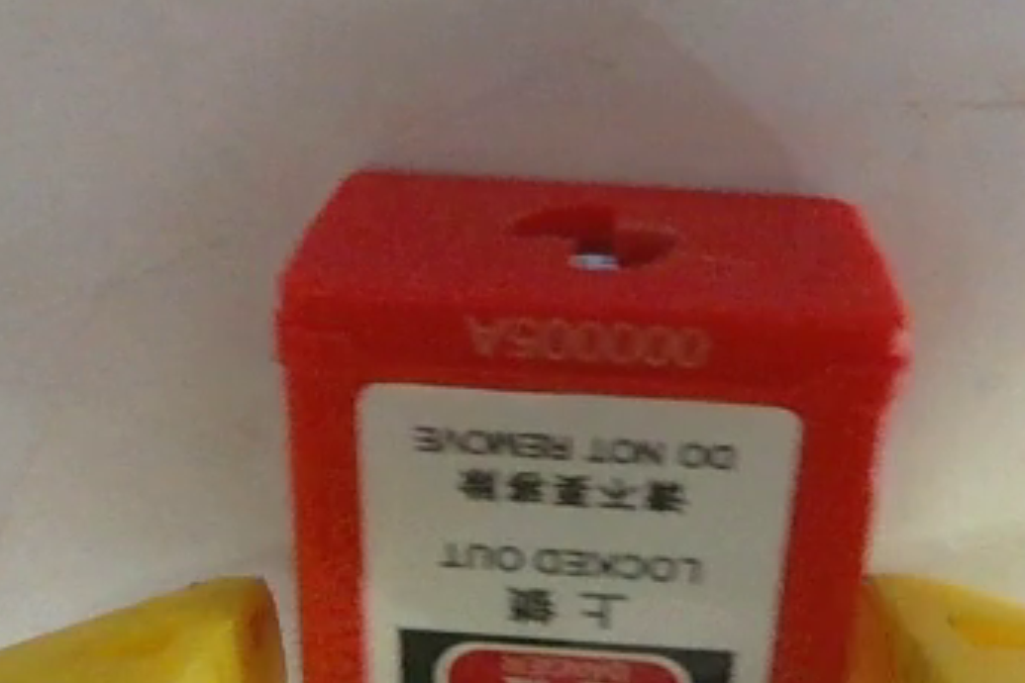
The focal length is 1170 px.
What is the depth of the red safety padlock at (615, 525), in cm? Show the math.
Physical size ≈ 3.5 cm
Endpoints: (296, 507), (862, 540)
Apparent size = √((862 - 296)² + (540 - 507)²) = 567 px
Distance = focal length · physical size / apparent size = 1170 · 3.5 / 567 = 7.2 cm
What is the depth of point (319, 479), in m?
0.071
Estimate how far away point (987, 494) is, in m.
0.095
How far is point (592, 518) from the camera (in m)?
0.071
